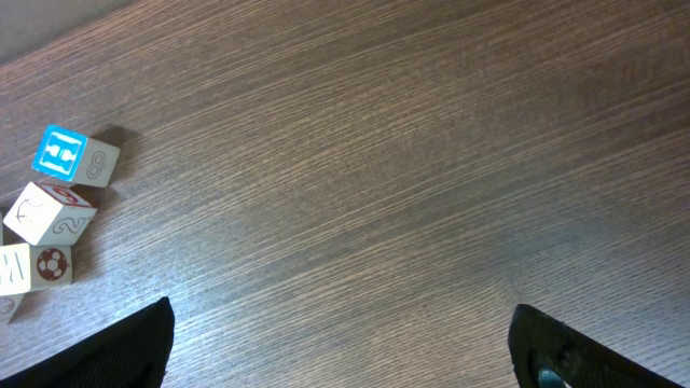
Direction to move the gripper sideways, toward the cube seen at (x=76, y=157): left.
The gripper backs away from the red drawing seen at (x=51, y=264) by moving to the right.
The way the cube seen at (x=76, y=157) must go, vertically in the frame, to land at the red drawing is down.
